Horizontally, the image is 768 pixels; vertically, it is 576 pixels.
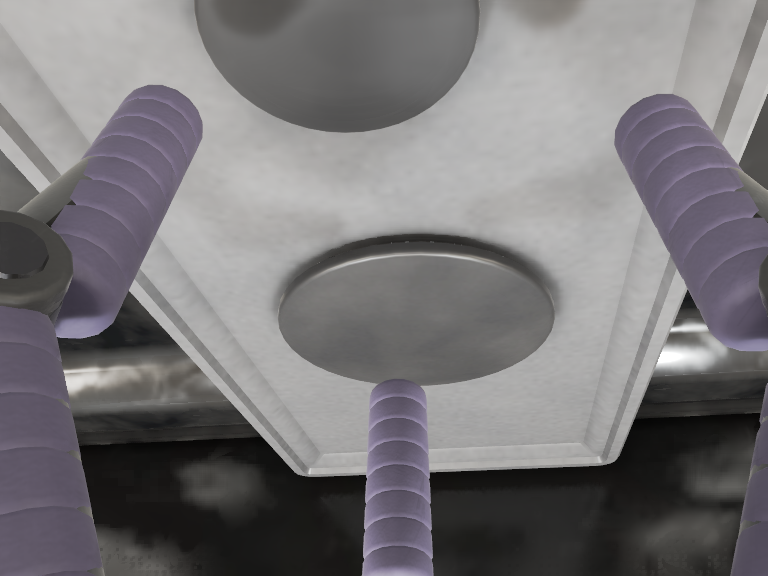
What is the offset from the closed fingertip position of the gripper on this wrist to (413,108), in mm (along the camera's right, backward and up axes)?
(3, -25, 34)

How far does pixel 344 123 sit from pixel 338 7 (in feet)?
0.102

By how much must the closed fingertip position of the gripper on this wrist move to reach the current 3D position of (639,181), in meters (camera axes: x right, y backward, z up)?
(0.036, 0.024, 0.010)

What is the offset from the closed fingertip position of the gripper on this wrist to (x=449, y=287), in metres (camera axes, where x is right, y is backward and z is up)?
(0.017, -0.089, -0.007)

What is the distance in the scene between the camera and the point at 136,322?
0.379 meters

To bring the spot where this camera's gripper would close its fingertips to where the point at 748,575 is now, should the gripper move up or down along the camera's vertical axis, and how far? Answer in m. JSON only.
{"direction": "down", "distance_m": 0.032}

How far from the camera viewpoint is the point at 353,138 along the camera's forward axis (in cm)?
17.6

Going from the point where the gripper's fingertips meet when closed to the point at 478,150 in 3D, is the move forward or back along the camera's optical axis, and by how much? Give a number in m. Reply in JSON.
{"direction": "forward", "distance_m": 0.050}

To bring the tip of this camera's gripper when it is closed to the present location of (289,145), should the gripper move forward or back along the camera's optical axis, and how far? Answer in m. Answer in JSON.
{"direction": "forward", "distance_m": 0.049}

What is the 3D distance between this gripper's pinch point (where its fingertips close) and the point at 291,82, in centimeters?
4.8

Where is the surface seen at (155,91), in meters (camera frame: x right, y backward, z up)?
(-0.037, -0.110, 0.032)

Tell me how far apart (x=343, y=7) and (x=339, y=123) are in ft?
0.102

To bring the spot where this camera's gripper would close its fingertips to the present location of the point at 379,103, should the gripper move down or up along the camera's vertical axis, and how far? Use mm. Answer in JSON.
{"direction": "up", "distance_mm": 35}

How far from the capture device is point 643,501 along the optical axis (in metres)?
0.388

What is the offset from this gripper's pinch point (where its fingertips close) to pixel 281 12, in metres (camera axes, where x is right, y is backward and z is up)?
(-0.024, -0.003, 0.047)

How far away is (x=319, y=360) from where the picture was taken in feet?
0.873

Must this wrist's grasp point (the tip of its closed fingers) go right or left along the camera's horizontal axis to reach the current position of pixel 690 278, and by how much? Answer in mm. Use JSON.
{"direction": "right", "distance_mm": 36}

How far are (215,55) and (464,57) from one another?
53 millimetres

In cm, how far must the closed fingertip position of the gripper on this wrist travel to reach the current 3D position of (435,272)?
8.3

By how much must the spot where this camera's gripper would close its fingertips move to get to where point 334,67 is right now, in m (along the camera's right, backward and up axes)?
(-0.014, -0.014, 0.040)
